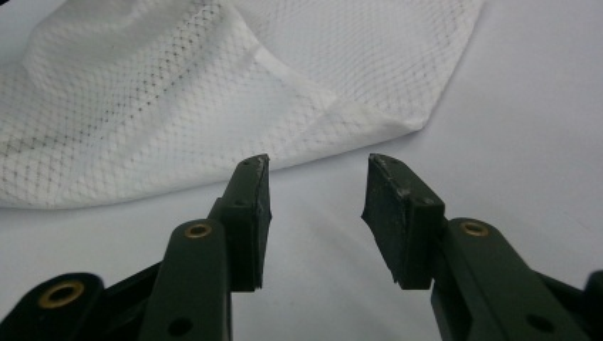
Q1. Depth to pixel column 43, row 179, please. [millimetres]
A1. about 208 millimetres

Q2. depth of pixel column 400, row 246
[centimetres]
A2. about 7.7 centimetres

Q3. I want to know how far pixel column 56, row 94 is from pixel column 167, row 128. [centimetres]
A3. about 13.2 centimetres

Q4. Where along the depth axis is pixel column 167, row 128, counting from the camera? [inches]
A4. about 8.5 inches

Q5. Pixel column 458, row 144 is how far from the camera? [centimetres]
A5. about 16.9 centimetres

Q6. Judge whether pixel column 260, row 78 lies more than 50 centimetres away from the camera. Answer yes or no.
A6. no

